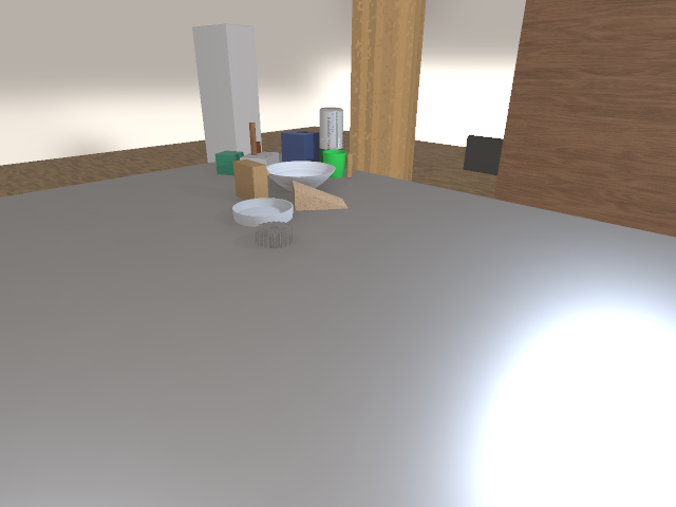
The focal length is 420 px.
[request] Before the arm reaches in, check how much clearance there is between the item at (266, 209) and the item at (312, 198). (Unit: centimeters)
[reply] 1 cm
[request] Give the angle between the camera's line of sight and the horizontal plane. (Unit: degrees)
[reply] 24 degrees
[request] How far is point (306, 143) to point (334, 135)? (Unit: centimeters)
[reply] 7 cm
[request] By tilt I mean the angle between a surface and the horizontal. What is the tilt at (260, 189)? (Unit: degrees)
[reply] 90 degrees
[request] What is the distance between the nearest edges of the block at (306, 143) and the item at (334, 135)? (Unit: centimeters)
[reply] 1 cm
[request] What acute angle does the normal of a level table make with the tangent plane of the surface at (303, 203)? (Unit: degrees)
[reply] 0 degrees
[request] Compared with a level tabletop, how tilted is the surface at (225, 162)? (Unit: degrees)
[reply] 90 degrees
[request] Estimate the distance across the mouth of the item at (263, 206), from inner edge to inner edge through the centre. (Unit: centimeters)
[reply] 9 cm
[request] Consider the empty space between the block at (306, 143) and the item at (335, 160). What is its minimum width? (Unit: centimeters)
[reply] 6 cm
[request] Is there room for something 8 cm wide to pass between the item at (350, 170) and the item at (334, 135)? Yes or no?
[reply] no
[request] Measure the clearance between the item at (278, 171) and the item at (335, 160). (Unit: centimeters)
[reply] 3 cm
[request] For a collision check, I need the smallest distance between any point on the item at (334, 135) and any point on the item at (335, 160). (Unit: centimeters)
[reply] 2 cm
